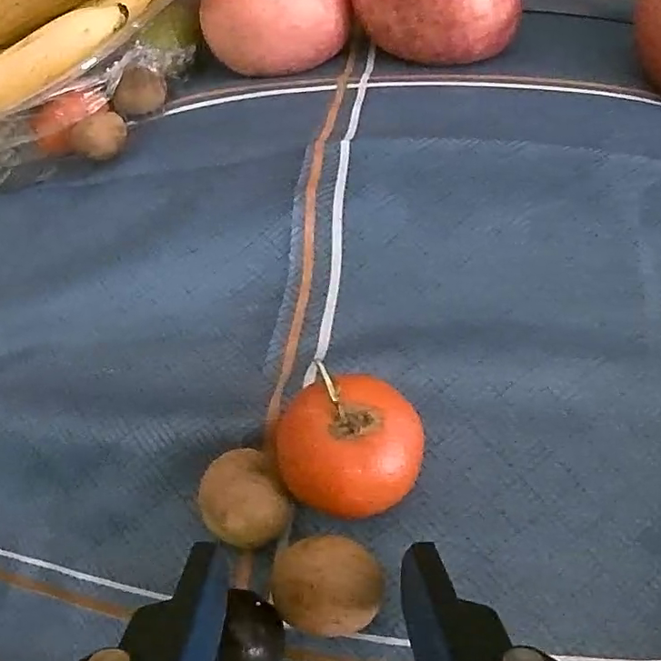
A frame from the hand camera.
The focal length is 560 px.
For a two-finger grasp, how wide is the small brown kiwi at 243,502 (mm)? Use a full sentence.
The real-world width of the small brown kiwi at 243,502 is close to 22 mm.
